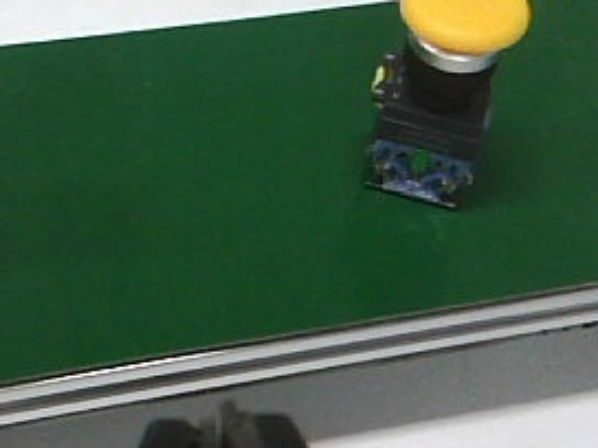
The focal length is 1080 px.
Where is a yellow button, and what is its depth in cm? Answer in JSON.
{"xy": [467, 9], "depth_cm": 31.9}
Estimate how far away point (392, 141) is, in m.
0.350
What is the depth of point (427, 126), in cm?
34.2
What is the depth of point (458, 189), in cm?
36.5
